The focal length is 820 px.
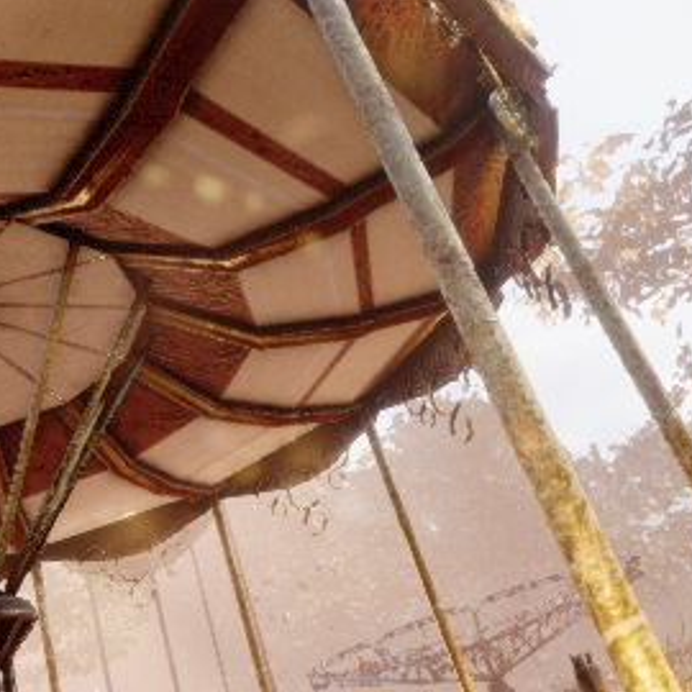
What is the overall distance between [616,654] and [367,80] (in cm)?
155

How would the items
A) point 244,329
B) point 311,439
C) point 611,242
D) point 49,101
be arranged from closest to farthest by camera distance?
point 49,101 < point 244,329 < point 311,439 < point 611,242

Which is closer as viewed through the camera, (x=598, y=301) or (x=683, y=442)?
(x=683, y=442)

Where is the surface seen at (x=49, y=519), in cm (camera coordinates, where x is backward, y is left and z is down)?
(-484, 180, 104)

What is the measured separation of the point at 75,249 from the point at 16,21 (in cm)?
186

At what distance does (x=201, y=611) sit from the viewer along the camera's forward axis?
74040 millimetres

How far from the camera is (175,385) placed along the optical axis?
6191mm

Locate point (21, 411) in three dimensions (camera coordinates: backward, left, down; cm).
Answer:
(-624, 256, 51)

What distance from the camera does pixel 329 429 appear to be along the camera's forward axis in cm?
788

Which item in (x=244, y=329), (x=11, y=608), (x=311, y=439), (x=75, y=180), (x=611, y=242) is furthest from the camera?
(x=611, y=242)

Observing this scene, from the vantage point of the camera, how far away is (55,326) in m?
4.42

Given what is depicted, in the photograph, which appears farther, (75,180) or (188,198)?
(188,198)

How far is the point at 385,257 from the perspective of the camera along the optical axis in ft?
16.8

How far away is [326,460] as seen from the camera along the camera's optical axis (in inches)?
308

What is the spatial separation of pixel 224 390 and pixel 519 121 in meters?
3.54

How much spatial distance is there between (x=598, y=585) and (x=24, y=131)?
2.69 metres

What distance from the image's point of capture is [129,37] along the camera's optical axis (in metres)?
2.98

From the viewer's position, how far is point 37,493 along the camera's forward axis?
266 inches

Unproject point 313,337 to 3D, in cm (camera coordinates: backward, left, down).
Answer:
(-562, 24, -7)

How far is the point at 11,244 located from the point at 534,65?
2959mm

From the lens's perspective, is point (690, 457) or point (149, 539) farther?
point (149, 539)

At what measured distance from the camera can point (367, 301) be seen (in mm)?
5518

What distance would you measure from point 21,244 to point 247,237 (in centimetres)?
133
